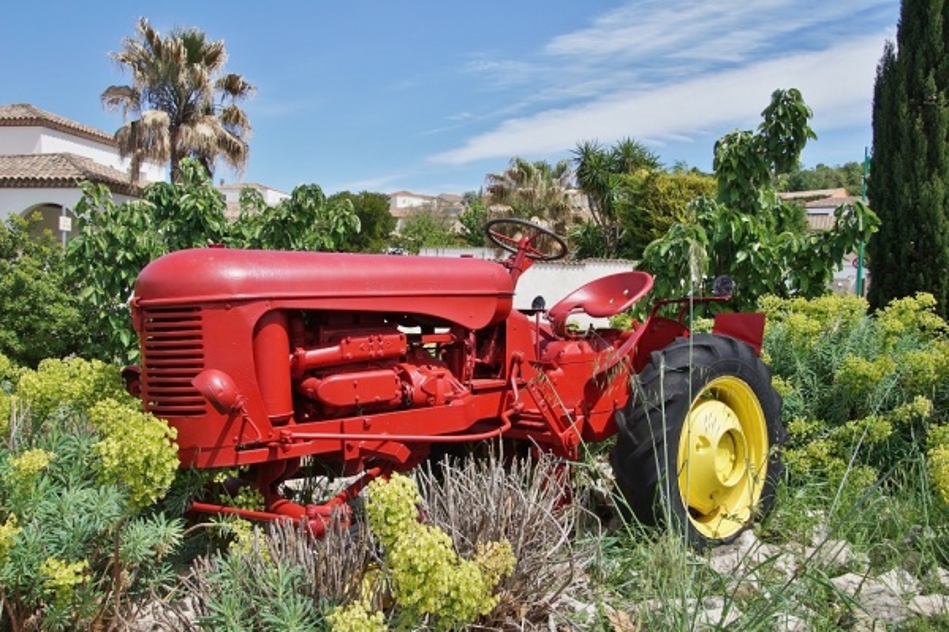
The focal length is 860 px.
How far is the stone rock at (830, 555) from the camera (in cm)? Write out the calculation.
Edge pixels: (805, 553), (854, 555)
Physical size ≈ 20.7 cm
Apparent size = √((854 - 805)² + (555 - 553)²) = 49 px
Depth = focal length · physical size / apparent size = 860 · 20.7 / 49 = 363.3 cm
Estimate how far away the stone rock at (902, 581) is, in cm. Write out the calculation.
Edge pixels: (886, 571), (917, 594)
Physical size ≈ 14.9 cm
Apparent size = √((917 - 886)² + (594 - 571)²) = 39 px
Depth = focal length · physical size / apparent size = 860 · 14.9 / 39 = 328.6 cm
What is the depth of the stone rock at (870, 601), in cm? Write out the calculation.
Edge pixels: (846, 573), (900, 621)
Physical size ≈ 27.0 cm
Apparent size = √((900 - 846)² + (621 - 573)²) = 72 px
Depth = focal length · physical size / apparent size = 860 · 27.0 / 72 = 322.5 cm
